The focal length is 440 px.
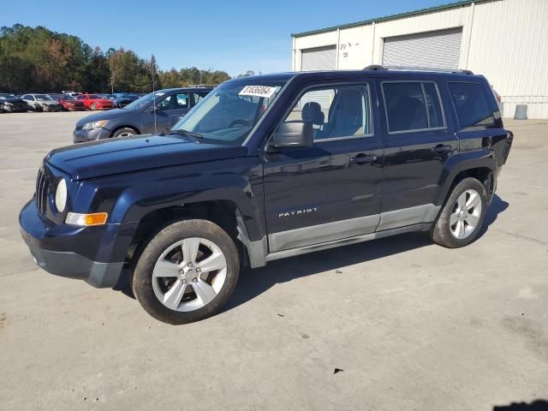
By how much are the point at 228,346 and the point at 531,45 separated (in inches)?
1002

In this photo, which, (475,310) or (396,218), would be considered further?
(396,218)

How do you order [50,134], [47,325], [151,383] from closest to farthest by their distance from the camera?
[151,383] < [47,325] < [50,134]

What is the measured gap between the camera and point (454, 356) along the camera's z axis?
293cm

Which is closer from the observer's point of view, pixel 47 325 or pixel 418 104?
pixel 47 325

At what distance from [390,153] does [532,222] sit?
3.15 m

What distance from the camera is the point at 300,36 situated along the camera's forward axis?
3612 cm

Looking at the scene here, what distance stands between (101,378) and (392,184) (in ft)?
9.32

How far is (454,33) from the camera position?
26.0 m

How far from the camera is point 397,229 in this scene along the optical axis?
14.2ft

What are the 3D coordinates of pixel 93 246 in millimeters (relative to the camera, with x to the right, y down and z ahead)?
(-1196, 270, 2938)

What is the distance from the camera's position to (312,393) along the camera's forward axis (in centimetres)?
258

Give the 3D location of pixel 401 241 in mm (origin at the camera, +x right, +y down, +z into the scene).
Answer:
(1466, 420, 5105)

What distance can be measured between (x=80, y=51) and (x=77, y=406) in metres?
88.5

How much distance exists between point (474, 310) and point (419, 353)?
87 centimetres

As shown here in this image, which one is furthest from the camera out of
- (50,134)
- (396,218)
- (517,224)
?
(50,134)

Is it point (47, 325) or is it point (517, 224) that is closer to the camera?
point (47, 325)

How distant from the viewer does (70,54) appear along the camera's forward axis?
73.8 m

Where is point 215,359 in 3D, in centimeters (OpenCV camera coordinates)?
(-38, 101, 290)

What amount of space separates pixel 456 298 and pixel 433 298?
0.65 feet

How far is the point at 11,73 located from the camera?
2574 inches

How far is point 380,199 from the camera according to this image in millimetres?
4047

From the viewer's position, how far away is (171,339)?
3.13 m
